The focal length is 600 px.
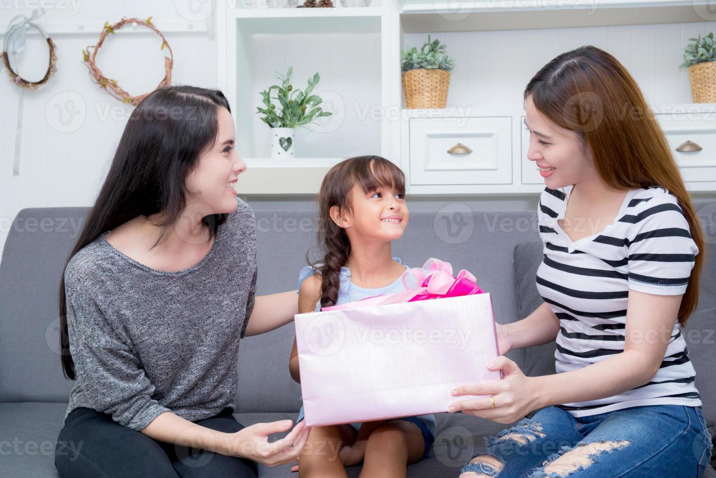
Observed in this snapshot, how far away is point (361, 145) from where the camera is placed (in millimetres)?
2391

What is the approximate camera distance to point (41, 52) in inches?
96.7

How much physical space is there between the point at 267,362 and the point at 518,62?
149 centimetres

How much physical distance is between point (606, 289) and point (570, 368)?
0.63 feet

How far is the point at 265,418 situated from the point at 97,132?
1543 mm

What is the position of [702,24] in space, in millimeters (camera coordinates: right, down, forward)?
(1268, -789, 2213)

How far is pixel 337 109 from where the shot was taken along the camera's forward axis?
238cm

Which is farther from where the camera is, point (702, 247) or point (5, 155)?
point (5, 155)

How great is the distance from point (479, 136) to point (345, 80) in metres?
0.65

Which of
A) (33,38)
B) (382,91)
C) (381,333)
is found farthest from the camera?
(33,38)

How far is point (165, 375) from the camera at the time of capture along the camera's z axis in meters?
1.21

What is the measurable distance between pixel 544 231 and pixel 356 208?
42 centimetres

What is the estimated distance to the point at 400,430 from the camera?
3.93 ft

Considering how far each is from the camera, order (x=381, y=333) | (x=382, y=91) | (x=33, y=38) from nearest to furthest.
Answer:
(x=381, y=333) < (x=382, y=91) < (x=33, y=38)

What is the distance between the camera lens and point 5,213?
2.52m

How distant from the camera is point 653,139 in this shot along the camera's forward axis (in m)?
1.12

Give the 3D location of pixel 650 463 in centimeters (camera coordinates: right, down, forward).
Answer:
(47, 36, 97)

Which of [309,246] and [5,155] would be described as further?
[5,155]

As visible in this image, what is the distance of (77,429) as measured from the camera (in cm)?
115

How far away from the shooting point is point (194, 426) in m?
1.12

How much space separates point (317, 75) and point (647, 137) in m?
1.25

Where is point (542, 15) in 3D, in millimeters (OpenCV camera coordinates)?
(646, -783, 2105)

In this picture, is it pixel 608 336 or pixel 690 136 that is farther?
pixel 690 136
